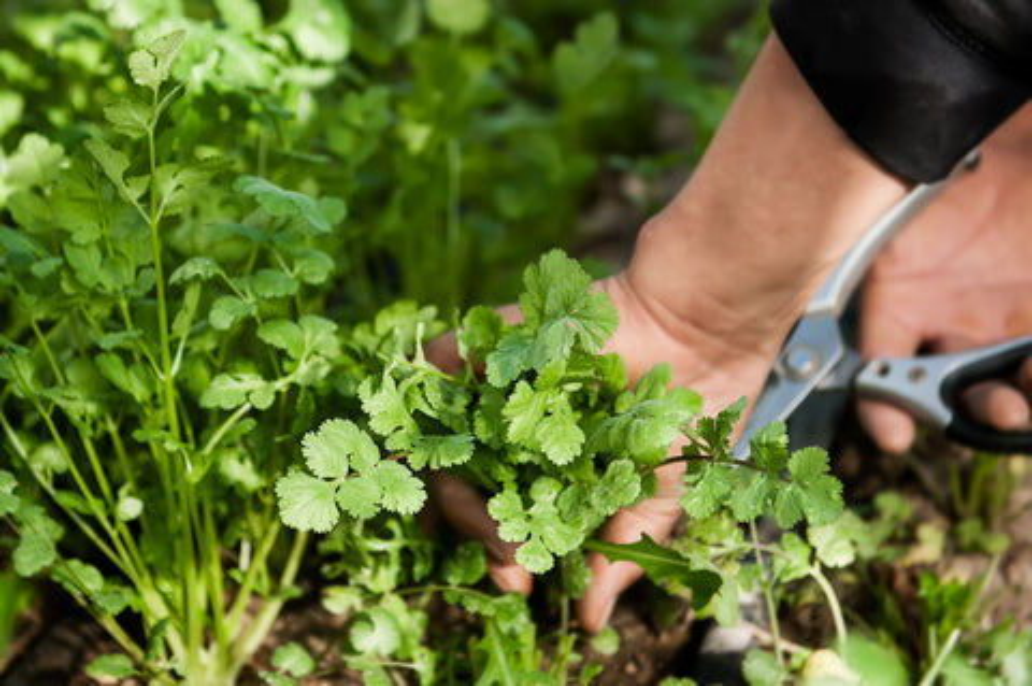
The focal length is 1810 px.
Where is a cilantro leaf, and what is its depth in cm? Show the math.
Pixel: (336, 448)
Edge pixels: (304, 454), (375, 444)
Size in the image = √((375 - 304)² + (454 - 444)²) = 72 px
Physical size ≈ 2.4 cm
Depth = focal length · physical size / size in the image = 1810 · 2.4 / 72 = 60.3 cm
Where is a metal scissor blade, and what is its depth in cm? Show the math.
Pixel: (794, 375)
Edge pixels: (736, 459), (835, 317)
Size in the image = √((835 - 736)² + (459 - 317)²) = 173 px
Physical size ≈ 7.2 cm
Depth = focal length · physical size / size in the image = 1810 · 7.2 / 173 = 75.3 cm
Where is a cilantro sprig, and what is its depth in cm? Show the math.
Pixel: (506, 422)
Edge pixels: (282, 478), (691, 392)
Size in the image = √((691 - 282)² + (478 - 392)²) = 418 px
Physical size ≈ 14.3 cm
Depth = focal length · physical size / size in the image = 1810 · 14.3 / 418 = 61.9 cm
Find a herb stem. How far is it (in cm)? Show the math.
Pixel: (160, 274)
Edge pixels: (155, 89), (177, 437)
Size in the image = √((177 - 155)² + (437 - 89)²) = 349 px
Physical size ≈ 12.5 cm
Depth = focal length · physical size / size in the image = 1810 · 12.5 / 349 = 64.8 cm
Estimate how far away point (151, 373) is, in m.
0.665
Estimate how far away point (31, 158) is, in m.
0.706
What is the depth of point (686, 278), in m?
0.729
